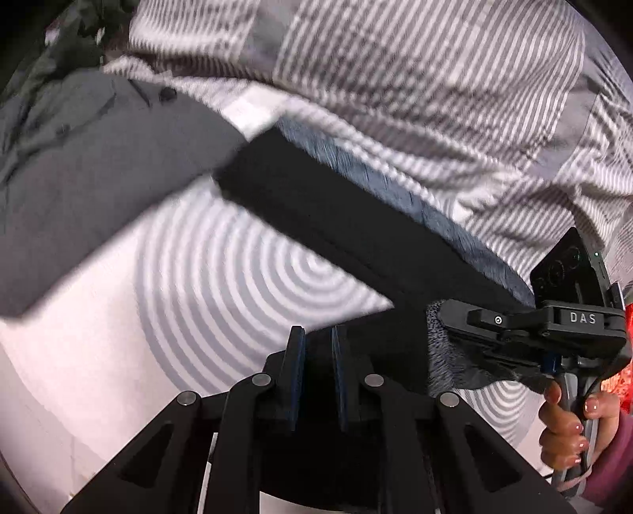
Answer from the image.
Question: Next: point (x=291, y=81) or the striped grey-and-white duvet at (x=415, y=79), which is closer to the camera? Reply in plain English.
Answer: Depth-wise, of point (x=291, y=81) and the striped grey-and-white duvet at (x=415, y=79), the nearer is the striped grey-and-white duvet at (x=415, y=79).

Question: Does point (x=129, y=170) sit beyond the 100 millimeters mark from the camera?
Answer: yep

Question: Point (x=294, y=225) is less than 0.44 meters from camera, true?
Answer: yep

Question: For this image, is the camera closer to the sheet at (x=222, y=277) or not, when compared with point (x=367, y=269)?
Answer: yep

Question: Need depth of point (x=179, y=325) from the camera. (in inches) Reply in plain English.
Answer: Looking through the camera, point (x=179, y=325) is about 6.4 inches away.

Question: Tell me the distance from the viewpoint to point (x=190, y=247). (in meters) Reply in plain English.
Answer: The distance from the camera to point (x=190, y=247) is 0.177 meters.

